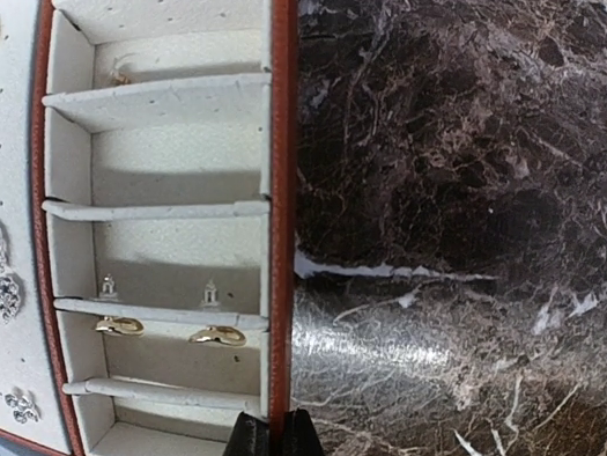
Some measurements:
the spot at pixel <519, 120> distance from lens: 7 inches
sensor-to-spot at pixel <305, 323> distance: 8 inches
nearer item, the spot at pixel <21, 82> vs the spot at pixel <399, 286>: the spot at pixel <21, 82>
